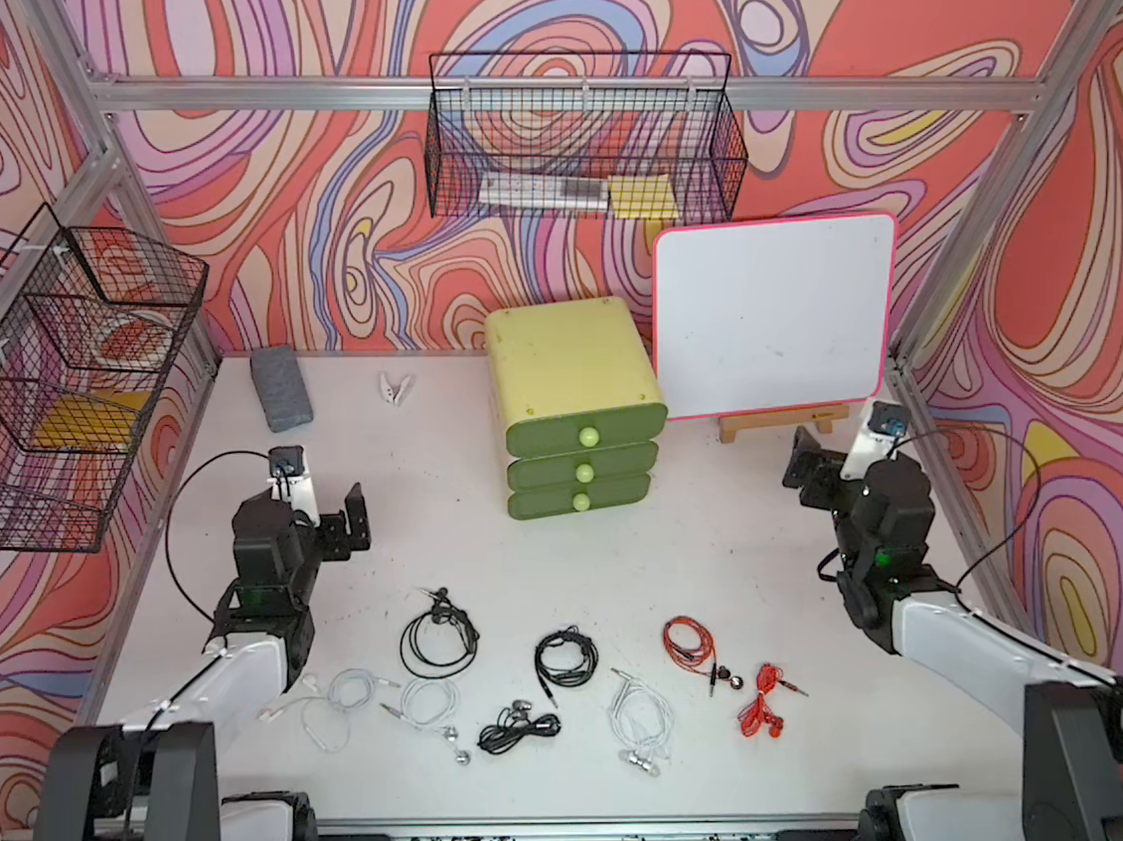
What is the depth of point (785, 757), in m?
0.842
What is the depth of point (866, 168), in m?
1.014
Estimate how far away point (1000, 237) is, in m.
1.022
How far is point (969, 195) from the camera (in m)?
1.033
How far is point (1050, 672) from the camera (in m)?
0.487
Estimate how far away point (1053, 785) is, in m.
0.446
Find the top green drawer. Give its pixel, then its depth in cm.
(647, 423), 87.5 cm
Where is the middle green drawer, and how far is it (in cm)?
(624, 461), 93.4 cm
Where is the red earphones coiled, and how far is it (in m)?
(691, 645), 0.909 m
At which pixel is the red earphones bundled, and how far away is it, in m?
(756, 717), 0.832 m
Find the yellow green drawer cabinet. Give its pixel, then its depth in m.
(580, 409), 0.862 m
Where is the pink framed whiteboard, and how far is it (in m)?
(750, 315), 1.022 m
